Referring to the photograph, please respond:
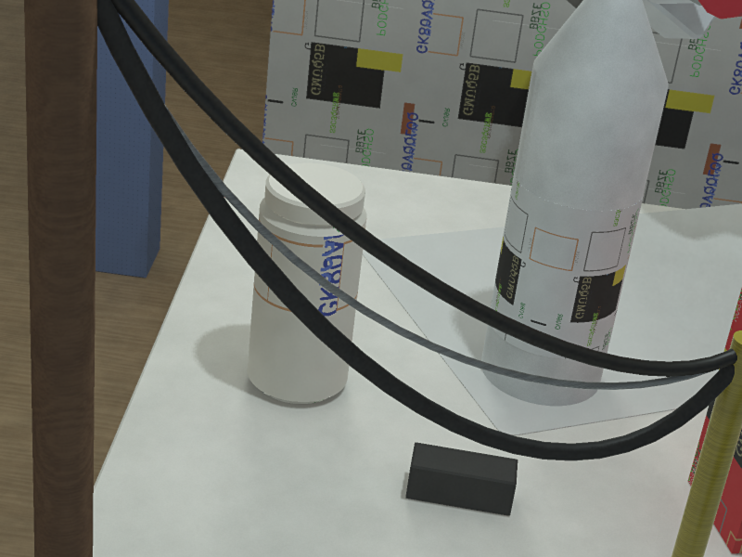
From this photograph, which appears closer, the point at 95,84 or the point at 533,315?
the point at 95,84

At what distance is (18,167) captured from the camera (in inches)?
115.17

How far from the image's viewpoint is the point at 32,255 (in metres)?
0.506

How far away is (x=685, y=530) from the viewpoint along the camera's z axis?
27.96 inches

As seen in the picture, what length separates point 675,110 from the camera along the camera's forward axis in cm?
151.7

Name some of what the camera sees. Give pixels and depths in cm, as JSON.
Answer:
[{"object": "jar", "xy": [274, 328], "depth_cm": 90.4}]

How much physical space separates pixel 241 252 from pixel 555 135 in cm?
38.4

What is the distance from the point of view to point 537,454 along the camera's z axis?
644mm

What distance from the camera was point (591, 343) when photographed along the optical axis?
0.946 m

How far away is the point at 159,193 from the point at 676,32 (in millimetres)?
1558

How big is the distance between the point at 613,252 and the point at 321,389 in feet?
0.711

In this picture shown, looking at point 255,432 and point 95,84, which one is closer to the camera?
point 95,84

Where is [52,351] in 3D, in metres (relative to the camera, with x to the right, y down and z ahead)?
(-0.122, 0.028, 0.522)

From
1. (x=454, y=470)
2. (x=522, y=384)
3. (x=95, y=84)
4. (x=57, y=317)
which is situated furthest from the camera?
(x=522, y=384)

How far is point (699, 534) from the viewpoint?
2.320 feet

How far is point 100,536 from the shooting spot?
79.8 cm

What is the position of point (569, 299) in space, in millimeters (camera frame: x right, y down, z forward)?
(133, 14, 921)

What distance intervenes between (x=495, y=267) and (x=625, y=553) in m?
0.350
